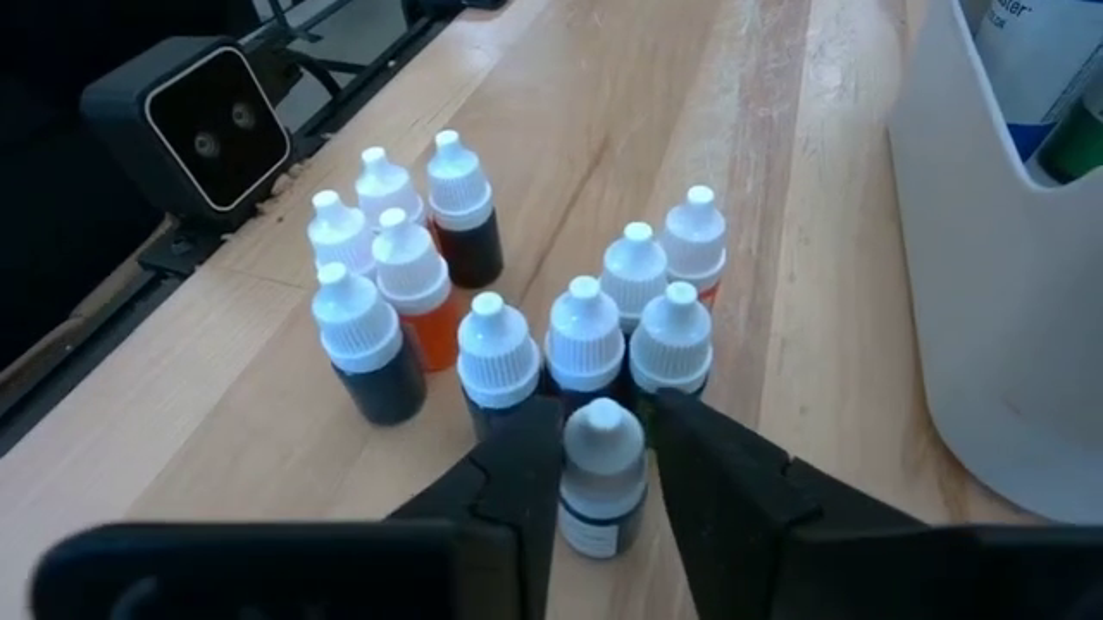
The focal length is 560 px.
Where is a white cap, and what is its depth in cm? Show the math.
Pixel: (500, 353)
Opposite edges: (459, 348), (539, 352)
Size in pixels = sqrt((539 - 459)^2 + (352 - 348)^2) = 80 px
Physical size ≈ 1.7 cm
Distance = focal length * physical size / size in pixels = 560 * 1.7 / 80 = 11.9 cm
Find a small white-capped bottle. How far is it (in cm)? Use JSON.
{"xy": [604, 483], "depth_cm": 9.9}
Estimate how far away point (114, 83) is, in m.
0.164
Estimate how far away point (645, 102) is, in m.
0.242
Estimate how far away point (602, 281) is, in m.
0.128
